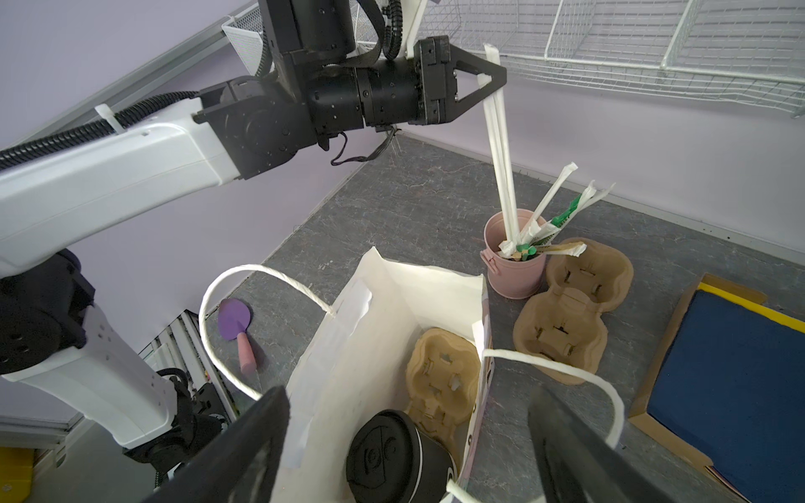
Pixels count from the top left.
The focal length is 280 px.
<question>To open up space between the gripper and the pink cup at pixel (x=516, y=274), which way should the gripper move sideways?</question>
<answer>left</answer>
<question>In the wrist camera image, does the pink cup at pixel (x=516, y=274) need to be moved right or left to be at the paper bag at pixel (x=383, y=313)?</question>
<answer>left</answer>
<question>which direction should the gripper slide sideways so it gets farther from the wrapped straw at pixel (x=502, y=152)?</question>
<answer>left</answer>
<question>Will moving the gripper forward by 10cm overshoot the pink cup at pixel (x=516, y=274) at the fingertips? Return a boolean.</question>
<answer>false</answer>
<question>If the wrapped straw at pixel (x=502, y=152) is your reference, is the pink cup at pixel (x=516, y=274) up or down in this image?</question>
<answer>down</answer>
<question>On the screen, which way vertically is the wrapped straw at pixel (x=502, y=152) from the paper bag at pixel (x=383, y=313)? Up or down?</question>
<answer>up</answer>
